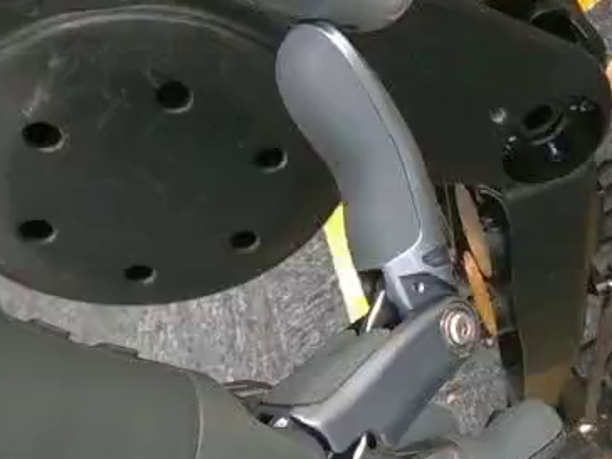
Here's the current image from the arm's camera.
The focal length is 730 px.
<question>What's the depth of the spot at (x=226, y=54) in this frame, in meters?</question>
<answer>0.18 m.</answer>
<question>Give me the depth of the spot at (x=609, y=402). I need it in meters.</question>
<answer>0.59 m.</answer>
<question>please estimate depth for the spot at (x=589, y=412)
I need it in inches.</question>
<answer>21 in.</answer>
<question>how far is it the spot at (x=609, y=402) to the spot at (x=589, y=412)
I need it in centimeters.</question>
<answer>7 cm.</answer>
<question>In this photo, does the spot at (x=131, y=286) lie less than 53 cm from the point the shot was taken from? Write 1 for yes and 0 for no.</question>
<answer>1</answer>
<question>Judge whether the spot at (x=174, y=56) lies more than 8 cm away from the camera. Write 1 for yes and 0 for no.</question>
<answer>1</answer>
